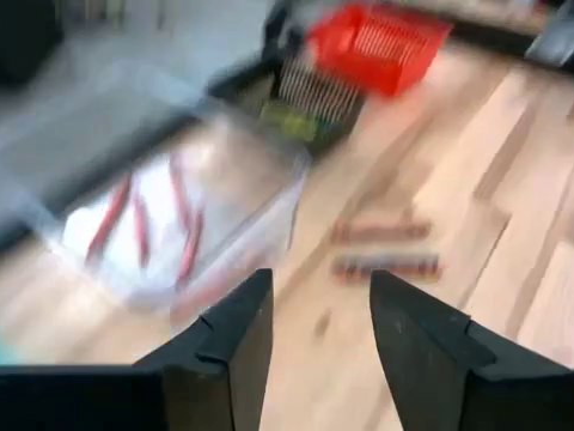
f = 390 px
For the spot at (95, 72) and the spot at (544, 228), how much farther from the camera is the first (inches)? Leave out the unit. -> 70.7
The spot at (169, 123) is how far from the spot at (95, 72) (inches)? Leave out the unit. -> 81.1
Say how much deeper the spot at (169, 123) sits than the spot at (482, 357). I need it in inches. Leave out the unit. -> 15.7
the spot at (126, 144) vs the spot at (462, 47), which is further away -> spot at (462, 47)
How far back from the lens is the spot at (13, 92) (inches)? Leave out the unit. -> 80.0
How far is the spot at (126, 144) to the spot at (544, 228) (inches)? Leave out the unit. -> 17.4
